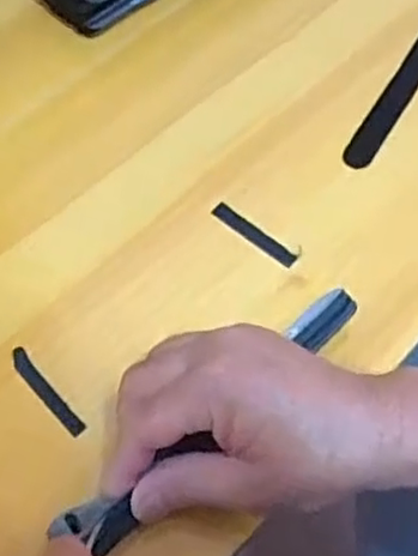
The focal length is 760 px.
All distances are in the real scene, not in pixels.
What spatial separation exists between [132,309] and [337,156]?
6.86 inches

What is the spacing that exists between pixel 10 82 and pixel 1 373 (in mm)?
235

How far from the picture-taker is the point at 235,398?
1.097 ft

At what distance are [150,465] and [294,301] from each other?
137 mm

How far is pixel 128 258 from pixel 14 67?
0.650ft

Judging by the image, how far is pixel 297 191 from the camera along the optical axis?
48.6 centimetres

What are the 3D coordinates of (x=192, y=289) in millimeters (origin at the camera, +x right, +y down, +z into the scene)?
(-10, 6, 451)

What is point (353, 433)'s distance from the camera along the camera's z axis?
337 millimetres

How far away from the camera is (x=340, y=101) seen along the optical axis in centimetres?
52.6

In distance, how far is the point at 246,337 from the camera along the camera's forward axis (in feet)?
1.19

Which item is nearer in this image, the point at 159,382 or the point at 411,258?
the point at 159,382

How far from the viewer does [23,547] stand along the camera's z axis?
38.5cm

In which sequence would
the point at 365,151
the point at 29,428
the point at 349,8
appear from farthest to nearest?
the point at 349,8 > the point at 365,151 > the point at 29,428

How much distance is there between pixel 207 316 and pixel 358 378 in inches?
4.39

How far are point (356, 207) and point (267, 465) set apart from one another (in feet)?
0.67

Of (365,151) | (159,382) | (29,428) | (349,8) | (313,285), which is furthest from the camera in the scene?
(349,8)

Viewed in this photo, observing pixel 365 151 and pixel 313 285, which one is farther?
pixel 365 151

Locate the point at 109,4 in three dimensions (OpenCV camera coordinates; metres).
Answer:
(-0.073, -0.202, 0.539)

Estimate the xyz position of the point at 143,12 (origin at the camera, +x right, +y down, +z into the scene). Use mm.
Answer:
(-50, -203, 562)

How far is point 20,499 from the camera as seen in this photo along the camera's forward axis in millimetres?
394

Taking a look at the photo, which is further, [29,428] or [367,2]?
[367,2]

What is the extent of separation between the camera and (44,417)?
410 mm

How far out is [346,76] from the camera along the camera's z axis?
53.9 centimetres
